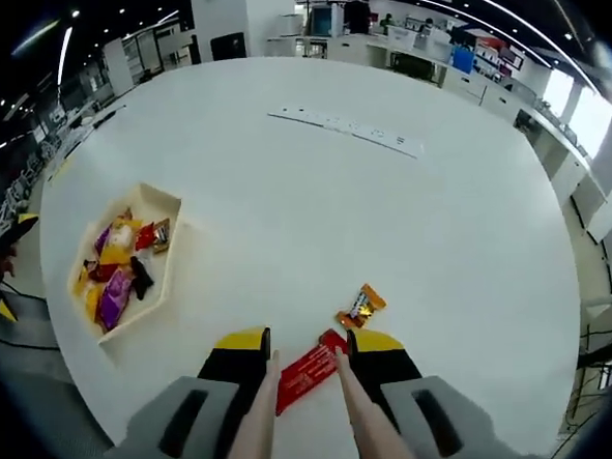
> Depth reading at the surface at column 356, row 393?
2.3 in
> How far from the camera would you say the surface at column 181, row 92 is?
23.0 in
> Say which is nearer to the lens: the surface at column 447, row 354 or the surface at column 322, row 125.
the surface at column 447, row 354
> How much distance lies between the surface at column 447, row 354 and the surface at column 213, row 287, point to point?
9.1 in
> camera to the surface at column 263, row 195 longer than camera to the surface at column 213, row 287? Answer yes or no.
yes
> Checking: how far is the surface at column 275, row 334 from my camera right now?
6.6 in
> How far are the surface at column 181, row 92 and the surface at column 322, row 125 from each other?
24.4 in
